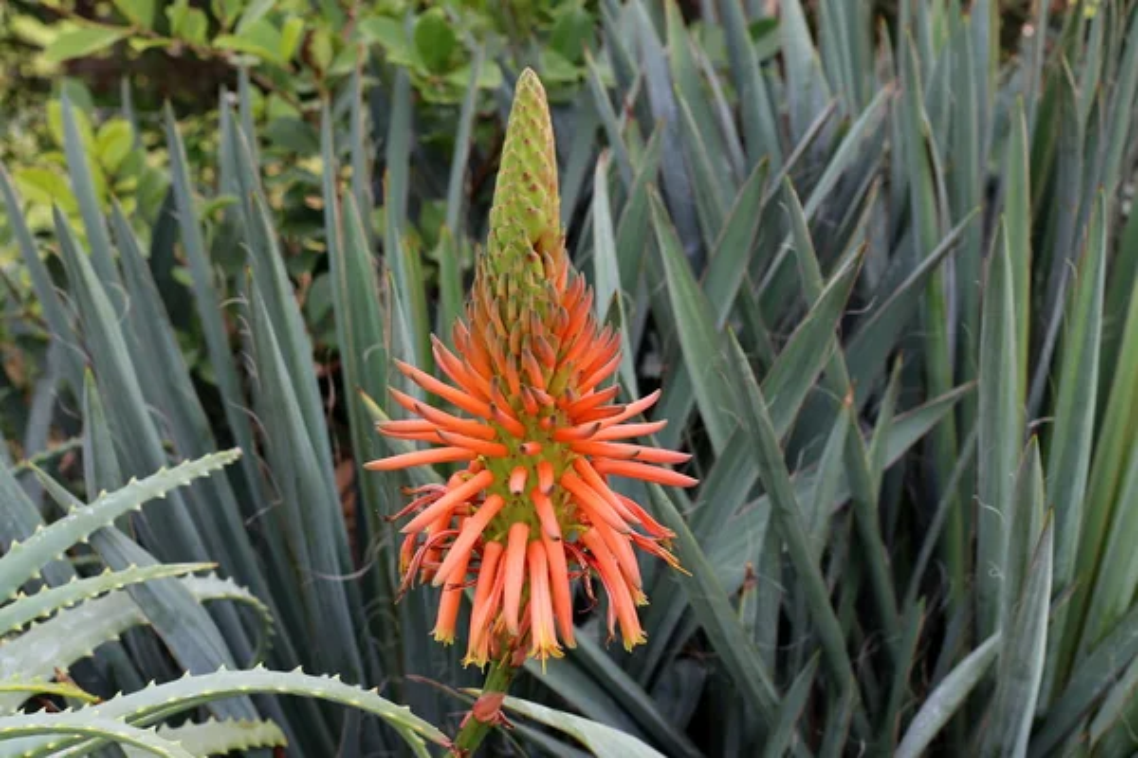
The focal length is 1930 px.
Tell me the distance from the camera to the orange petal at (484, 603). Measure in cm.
Approximately 55.5 centimeters.
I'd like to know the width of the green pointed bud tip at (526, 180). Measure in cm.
Looks like 1.7 centimeters.
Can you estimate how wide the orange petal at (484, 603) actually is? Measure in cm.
Best guess: 0.6 centimeters.
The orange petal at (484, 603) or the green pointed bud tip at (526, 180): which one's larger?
The green pointed bud tip, I'd say.
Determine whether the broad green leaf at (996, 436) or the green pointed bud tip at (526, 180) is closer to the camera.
I'd say the green pointed bud tip.
